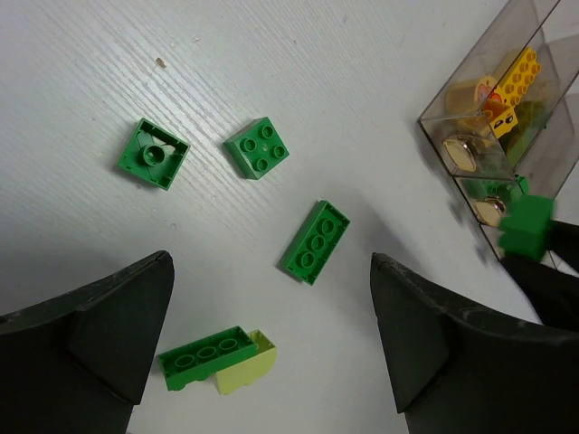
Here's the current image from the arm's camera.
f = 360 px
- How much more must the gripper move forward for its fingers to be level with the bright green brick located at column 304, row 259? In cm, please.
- 7.8 cm
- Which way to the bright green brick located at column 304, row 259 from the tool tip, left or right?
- right
